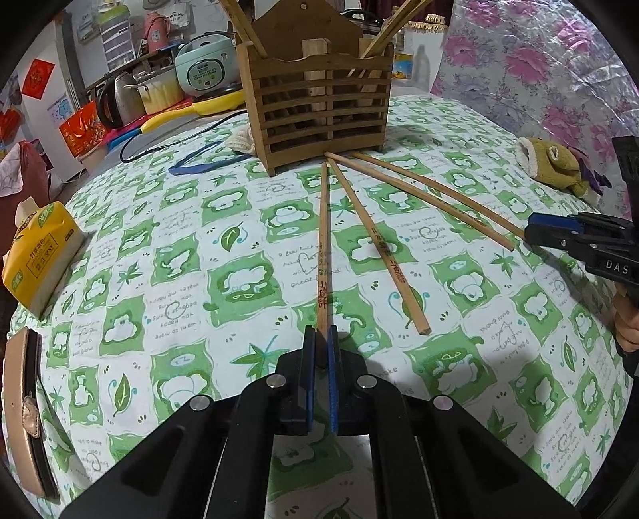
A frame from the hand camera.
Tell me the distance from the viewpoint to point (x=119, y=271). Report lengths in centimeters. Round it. 16 cm
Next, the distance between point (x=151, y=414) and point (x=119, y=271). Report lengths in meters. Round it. 0.13 m
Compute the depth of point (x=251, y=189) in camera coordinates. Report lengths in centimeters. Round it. 21 cm
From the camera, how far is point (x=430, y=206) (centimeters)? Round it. 19 cm
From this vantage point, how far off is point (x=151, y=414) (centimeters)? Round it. 10 cm
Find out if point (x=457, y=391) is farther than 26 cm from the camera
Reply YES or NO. NO
